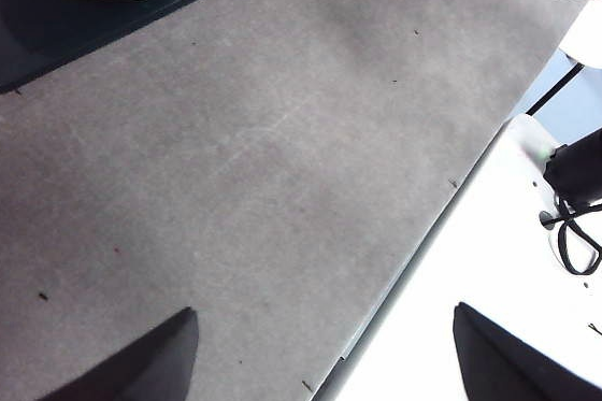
Do we move right or left to line up with the dark tray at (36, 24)?

Left

In the approach direction, what's the distance between the fingertips and the dark tray (metres)?

0.216 metres

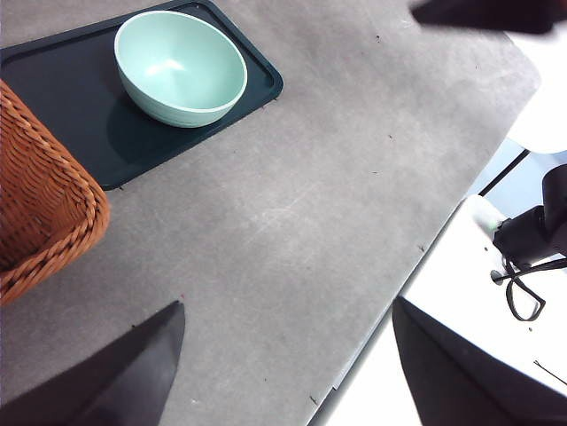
Do we move right or left to line up with the basket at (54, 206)?

Left

In the approach direction, what's the distance between the fingertips and the bowl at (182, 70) (metres)?

0.357 metres

